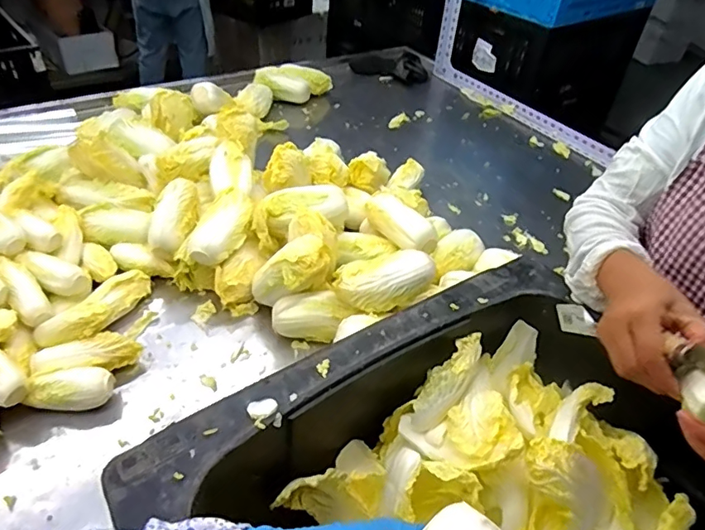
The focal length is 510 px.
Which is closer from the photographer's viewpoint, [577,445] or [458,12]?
[577,445]

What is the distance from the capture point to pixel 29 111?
1143 mm

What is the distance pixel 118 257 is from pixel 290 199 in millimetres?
284

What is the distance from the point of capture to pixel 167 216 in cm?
77.3

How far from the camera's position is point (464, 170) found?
117.3 cm

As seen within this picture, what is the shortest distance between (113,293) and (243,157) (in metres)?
0.315

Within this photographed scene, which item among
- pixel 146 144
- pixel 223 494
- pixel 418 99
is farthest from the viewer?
pixel 418 99

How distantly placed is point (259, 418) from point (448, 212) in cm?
66.4

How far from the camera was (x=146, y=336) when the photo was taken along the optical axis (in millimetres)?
735

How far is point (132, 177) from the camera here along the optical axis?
0.924 metres

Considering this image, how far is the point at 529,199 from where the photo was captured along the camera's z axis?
1.102 metres

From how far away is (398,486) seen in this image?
1.725 ft

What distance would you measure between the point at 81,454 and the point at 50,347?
0.150 meters

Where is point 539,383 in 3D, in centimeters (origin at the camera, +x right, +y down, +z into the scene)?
(23.6, 15.0, 64.6)

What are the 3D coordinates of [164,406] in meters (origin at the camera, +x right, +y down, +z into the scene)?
(-0.244, 0.183, 0.662)

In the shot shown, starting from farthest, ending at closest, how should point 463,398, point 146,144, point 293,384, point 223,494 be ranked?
point 146,144, point 463,398, point 293,384, point 223,494

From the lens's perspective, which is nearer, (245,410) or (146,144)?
(245,410)

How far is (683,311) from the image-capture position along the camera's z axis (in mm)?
478

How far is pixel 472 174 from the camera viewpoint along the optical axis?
1.159 meters

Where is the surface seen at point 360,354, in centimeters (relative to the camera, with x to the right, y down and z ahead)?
(0.8, 9.5, 54.8)

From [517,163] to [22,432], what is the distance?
1086 mm

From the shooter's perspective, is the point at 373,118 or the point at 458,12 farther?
the point at 458,12

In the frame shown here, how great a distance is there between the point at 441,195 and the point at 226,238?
0.502 meters
